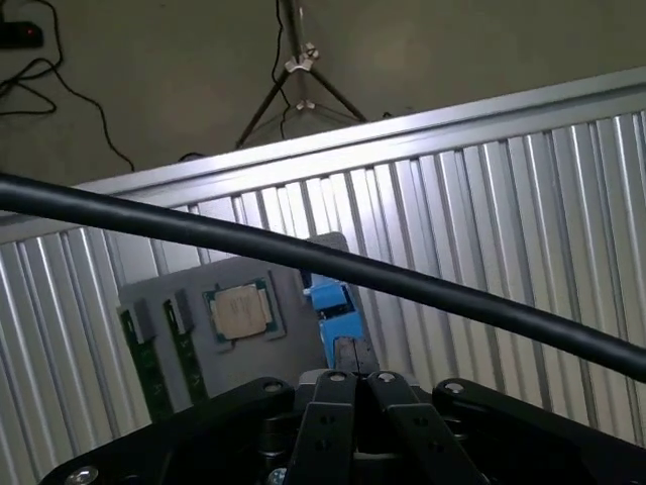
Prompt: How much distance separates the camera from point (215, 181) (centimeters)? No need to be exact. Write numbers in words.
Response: thirty-five centimetres

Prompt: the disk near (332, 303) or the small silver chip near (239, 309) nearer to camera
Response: the disk

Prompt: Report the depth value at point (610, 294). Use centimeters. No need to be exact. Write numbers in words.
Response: thirty-six centimetres

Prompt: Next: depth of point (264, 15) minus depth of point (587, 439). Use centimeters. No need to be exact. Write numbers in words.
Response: one hundred ten centimetres

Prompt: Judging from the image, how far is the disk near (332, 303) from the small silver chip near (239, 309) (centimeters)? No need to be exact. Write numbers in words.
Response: seventeen centimetres

